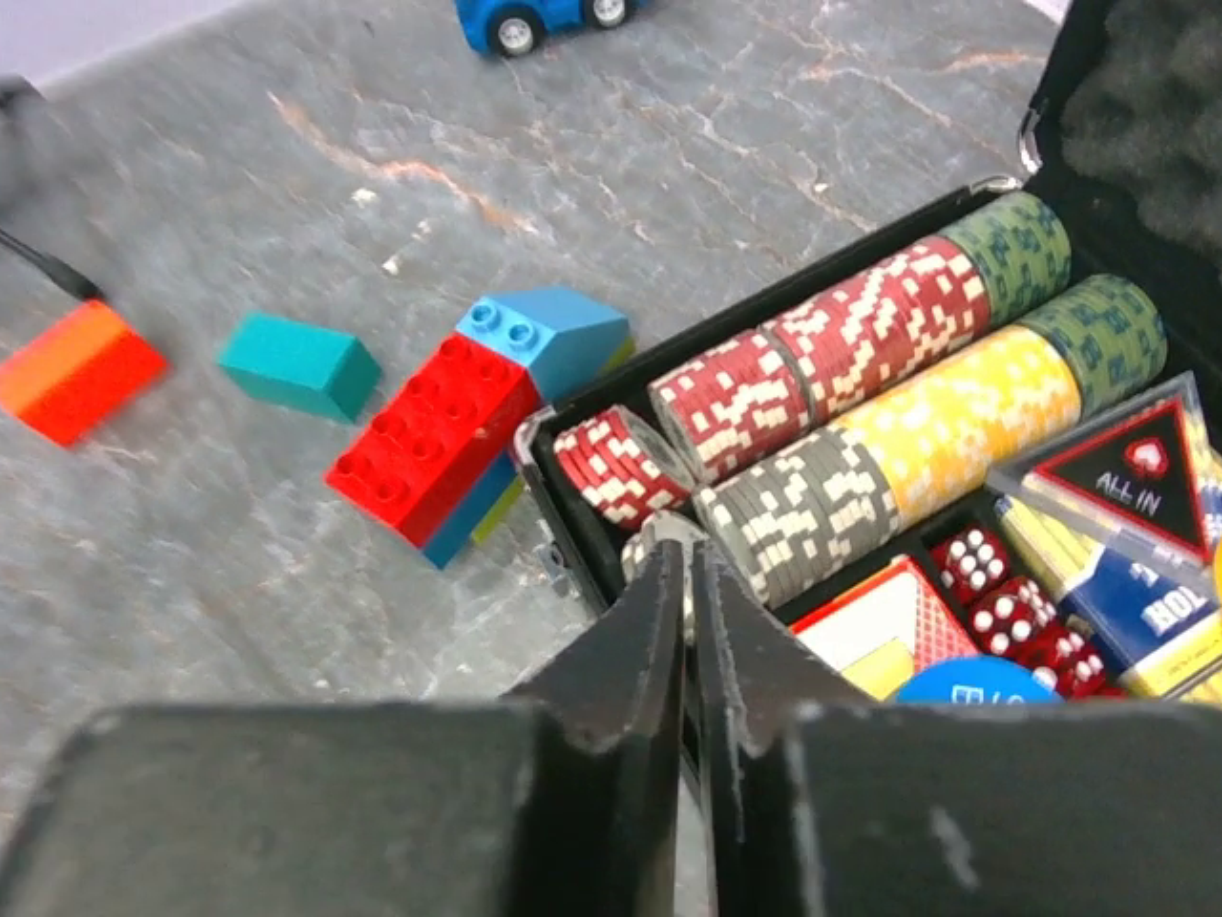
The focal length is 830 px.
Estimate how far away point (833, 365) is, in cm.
25.5
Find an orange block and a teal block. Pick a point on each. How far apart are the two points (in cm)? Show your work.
Orange block: pixel (84, 367), depth ~ 31.1 cm
Teal block: pixel (304, 367), depth ~ 30.0 cm
Gap in the image plane ~ 9.0 cm
Depth gap = 31.1 - 30.0 = 1.1 cm
Straight-line distance = sqrt(gap in the image plane**2 + depth gap**2) = sqrt(9.0**2 + 1.1**2) = 9.1 cm
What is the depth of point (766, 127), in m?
0.37
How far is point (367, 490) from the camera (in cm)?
24.6
